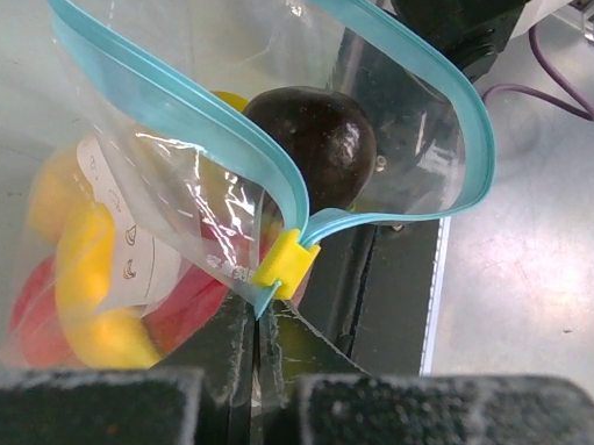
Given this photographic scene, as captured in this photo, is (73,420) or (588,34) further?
(588,34)

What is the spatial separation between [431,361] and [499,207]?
175 mm

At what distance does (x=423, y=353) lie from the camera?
0.391 m

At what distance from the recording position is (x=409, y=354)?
0.386m

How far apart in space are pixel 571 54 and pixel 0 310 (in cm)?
66.2

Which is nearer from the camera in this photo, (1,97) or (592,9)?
(1,97)

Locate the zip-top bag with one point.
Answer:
(165,192)

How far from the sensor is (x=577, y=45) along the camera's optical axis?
634mm

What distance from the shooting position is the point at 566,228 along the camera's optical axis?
506 millimetres

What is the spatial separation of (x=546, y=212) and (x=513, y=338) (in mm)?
144

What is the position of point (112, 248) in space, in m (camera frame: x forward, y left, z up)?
(0.204, 0.077, -0.011)

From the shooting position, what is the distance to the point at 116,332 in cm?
20.0

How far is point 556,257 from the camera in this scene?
486 millimetres

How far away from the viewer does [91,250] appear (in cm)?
20.5

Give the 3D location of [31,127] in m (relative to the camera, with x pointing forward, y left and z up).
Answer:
(0.339, 0.187, 0.067)

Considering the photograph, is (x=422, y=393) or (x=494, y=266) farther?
(x=494, y=266)

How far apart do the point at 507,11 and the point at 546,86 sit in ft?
0.909

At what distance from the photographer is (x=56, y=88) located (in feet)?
1.171
